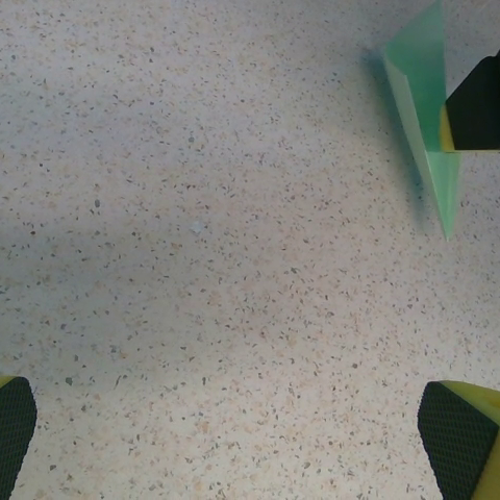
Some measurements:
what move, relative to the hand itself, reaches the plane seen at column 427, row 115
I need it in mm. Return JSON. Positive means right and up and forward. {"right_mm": 164, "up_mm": 21, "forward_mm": 281}
